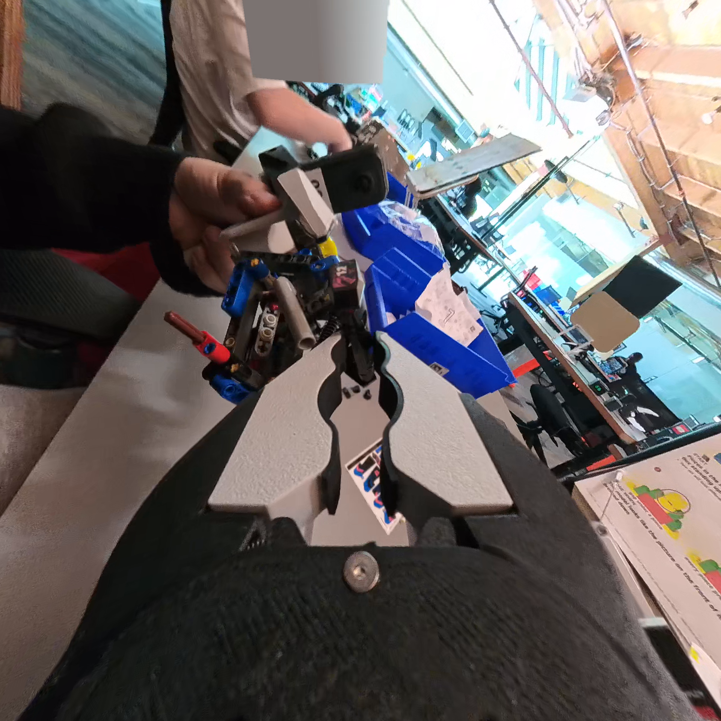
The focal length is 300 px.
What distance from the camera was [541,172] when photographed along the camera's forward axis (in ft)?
16.383

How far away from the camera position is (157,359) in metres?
0.259

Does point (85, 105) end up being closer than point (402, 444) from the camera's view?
No

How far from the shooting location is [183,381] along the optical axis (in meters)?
0.261

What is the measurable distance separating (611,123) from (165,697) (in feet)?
21.678

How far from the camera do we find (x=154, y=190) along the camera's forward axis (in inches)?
8.34

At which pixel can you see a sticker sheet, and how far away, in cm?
(370,483), 32.7 cm

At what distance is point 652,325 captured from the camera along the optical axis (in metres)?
4.901

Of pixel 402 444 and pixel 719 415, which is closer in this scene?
pixel 402 444

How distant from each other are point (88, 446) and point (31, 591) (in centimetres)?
7.5

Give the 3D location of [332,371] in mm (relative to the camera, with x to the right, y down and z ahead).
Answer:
(-10, 4, 103)

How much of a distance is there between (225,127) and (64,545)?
1030mm

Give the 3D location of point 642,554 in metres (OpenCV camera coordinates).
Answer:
(0.334, 0.230, 0.359)

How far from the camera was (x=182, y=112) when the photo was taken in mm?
872

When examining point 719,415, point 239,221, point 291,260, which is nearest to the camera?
point 291,260

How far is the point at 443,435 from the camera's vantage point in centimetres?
7.9

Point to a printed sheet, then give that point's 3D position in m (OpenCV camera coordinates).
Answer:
(663, 519), at (0.372, 0.195, 0.372)

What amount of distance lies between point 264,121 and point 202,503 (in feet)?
3.060

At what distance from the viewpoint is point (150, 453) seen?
0.700 ft
